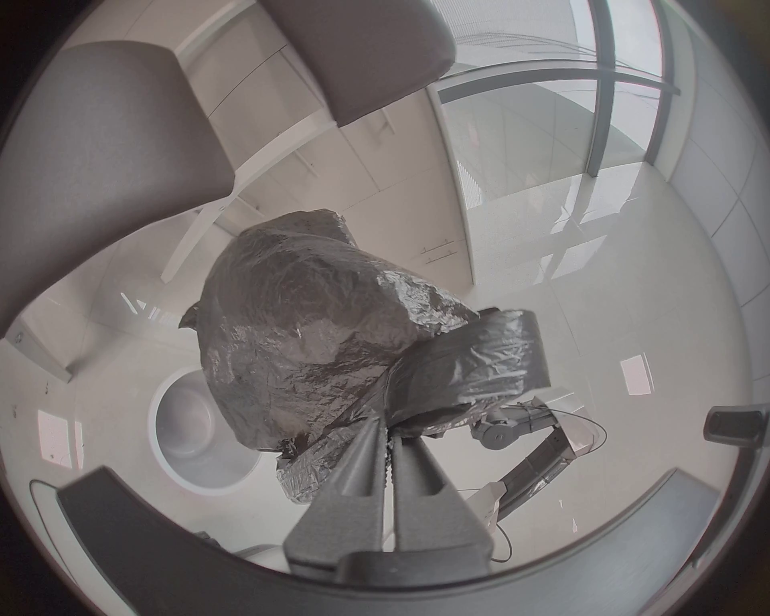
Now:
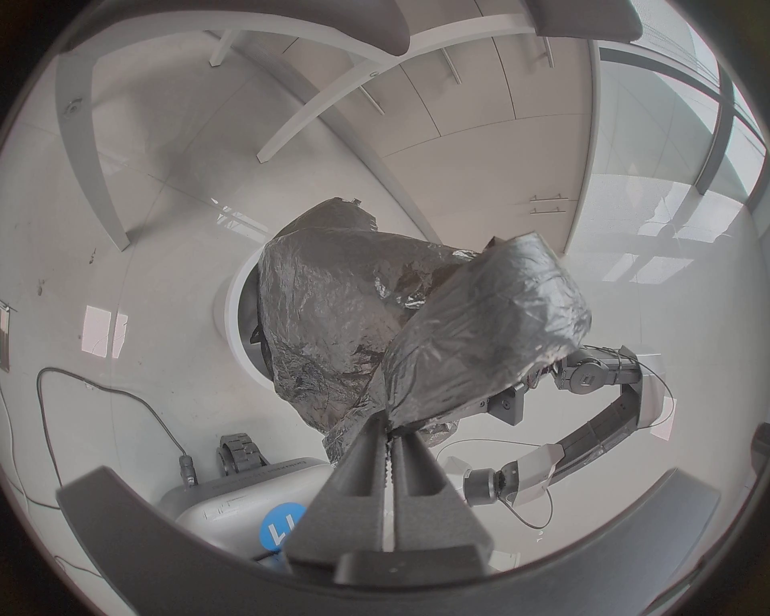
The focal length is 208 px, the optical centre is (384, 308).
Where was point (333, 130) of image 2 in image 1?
[232, 231]
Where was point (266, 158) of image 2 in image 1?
[169, 278]
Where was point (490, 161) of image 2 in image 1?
[372, 232]
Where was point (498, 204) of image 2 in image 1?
[395, 264]
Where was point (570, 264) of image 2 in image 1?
[482, 292]
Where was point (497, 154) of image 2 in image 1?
[376, 224]
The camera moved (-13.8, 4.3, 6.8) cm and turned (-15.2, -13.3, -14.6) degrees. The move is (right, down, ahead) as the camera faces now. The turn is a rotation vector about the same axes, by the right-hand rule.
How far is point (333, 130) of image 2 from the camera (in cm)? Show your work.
Same point in image 1: (232, 231)
Lens distortion: too large to triangulate
Estimated depth ≈ 59.3 cm
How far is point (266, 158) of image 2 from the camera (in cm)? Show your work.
Same point in image 1: (169, 278)
Lens distortion: too large to triangulate
Estimated depth ≈ 40.2 cm
